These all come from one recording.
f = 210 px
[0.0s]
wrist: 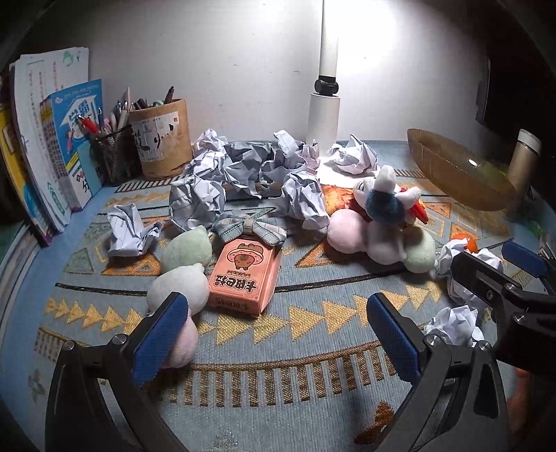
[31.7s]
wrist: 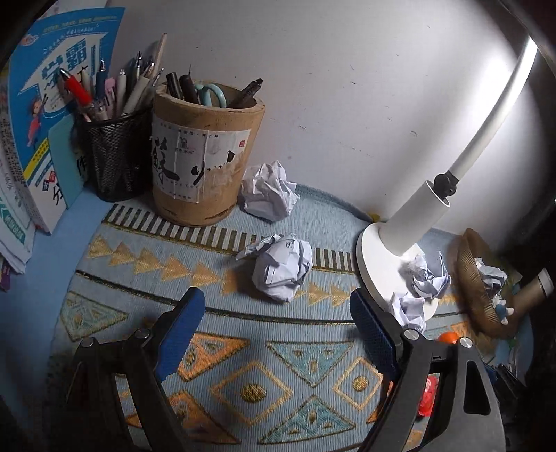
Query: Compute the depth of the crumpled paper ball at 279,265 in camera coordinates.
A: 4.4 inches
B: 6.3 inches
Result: B: 6.3 inches
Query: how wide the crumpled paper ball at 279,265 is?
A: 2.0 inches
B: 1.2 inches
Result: A: 2.0 inches
